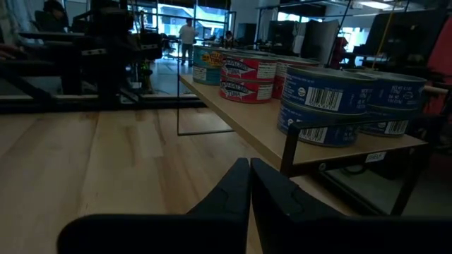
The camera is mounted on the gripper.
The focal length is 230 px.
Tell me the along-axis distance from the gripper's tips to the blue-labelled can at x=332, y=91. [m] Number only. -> 0.101
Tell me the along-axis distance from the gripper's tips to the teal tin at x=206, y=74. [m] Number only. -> 0.336
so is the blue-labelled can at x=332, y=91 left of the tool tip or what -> No.
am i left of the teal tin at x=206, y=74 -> No.
